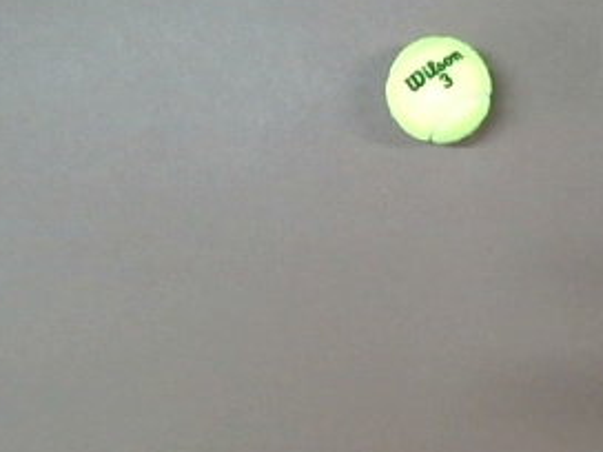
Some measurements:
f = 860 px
* **the point at (351, 302) distance from viewpoint:** 62.7 centimeters
* **line length the point at (324, 147) to the point at (526, 320):** 18.9 centimeters
* **the point at (504, 448) depth estimate:** 61.3 centimeters
* **measured depth of the point at (526, 320):** 60.2 centimeters
